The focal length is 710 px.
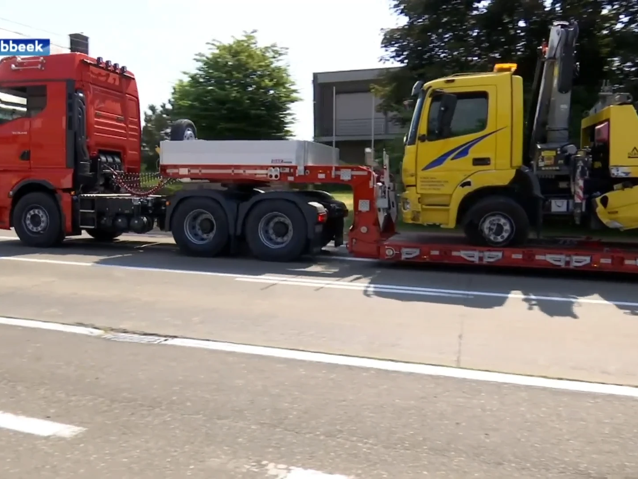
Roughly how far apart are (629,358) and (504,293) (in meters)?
2.94

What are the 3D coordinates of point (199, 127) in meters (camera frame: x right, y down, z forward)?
(-3.21, -3.00, 18.88)

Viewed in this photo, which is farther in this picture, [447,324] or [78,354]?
[447,324]

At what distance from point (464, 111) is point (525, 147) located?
1.38m

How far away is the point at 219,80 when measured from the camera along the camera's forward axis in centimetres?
1865

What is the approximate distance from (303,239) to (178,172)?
2544 millimetres

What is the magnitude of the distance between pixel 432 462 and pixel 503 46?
13.4 meters

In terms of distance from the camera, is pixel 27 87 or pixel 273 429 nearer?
pixel 273 429

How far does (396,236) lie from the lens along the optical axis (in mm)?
12145

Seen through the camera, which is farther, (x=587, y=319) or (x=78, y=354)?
(x=587, y=319)

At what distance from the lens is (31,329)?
6.91m

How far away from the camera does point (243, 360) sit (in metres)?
5.91

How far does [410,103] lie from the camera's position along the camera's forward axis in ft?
39.0

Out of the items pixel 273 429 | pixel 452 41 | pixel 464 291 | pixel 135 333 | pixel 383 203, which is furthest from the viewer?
pixel 452 41

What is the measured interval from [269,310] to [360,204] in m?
3.74

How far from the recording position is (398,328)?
23.2ft

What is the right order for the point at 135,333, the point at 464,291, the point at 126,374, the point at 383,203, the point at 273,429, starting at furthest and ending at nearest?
the point at 383,203, the point at 464,291, the point at 135,333, the point at 126,374, the point at 273,429

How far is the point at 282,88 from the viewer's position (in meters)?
19.0

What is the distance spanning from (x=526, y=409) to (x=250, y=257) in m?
8.06

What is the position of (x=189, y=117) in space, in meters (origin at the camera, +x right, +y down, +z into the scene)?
(-3.48, -3.29, 18.90)

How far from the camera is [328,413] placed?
15.5ft

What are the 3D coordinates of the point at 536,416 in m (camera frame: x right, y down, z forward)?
(1.43, 1.17, 4.73)

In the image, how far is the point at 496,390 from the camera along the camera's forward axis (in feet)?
17.2
